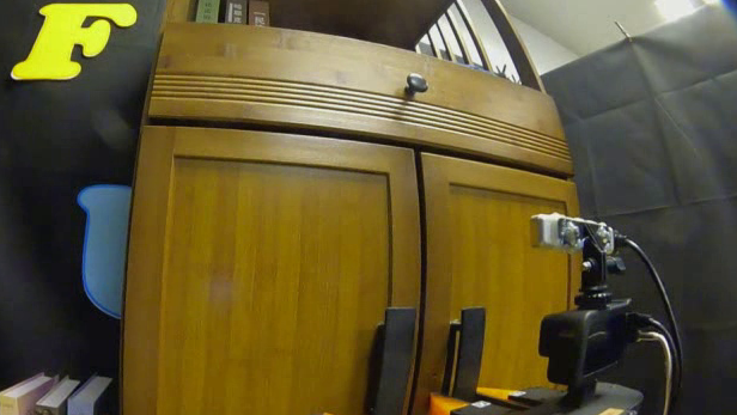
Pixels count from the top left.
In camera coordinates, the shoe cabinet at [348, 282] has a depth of 14.0in.
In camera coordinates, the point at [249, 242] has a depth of 12.7in.
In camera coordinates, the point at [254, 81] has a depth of 14.3in.
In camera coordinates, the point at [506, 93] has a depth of 20.2in.
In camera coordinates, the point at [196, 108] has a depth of 13.0in.
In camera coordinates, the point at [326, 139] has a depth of 14.8in.
